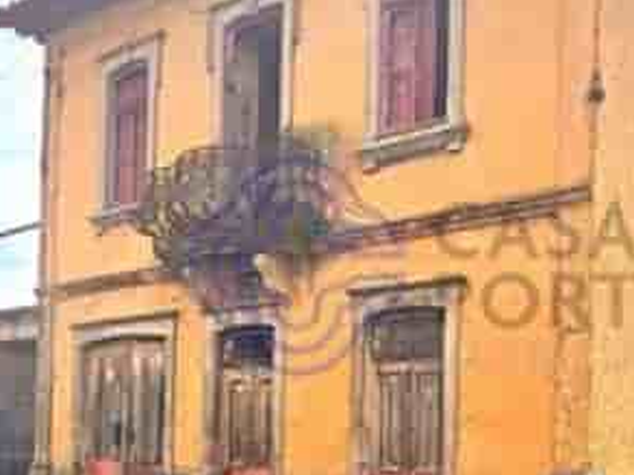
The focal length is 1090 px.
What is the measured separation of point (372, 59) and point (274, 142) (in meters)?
1.84

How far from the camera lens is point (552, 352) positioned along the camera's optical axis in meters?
9.38

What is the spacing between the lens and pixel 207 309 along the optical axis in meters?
13.4

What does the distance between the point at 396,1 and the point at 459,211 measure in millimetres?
2552

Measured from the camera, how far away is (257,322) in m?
12.5

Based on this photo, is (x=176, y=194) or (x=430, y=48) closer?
(x=430, y=48)

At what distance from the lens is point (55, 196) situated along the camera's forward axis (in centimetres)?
1683

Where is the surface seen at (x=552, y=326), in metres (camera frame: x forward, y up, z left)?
(9.43, -0.79, -2.08)

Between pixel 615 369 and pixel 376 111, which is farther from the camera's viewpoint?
pixel 376 111

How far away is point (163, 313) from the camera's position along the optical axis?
1416 centimetres

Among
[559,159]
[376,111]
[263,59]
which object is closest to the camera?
[559,159]

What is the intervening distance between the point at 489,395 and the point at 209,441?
14.6 feet

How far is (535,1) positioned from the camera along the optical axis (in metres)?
9.96

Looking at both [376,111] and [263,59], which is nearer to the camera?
[376,111]

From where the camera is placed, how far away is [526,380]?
31.3ft

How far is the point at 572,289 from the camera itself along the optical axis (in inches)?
369

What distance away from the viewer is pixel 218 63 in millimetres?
13772

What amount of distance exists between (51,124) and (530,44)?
9200 millimetres

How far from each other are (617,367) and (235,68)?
21.2ft

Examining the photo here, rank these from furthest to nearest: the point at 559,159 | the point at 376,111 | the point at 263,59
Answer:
the point at 263,59
the point at 376,111
the point at 559,159

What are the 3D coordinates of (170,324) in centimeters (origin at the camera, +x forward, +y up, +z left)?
(1403, -109, 180)

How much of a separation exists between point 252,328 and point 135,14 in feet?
16.9

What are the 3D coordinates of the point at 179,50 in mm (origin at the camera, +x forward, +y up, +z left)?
(14498, 2400, 1734)
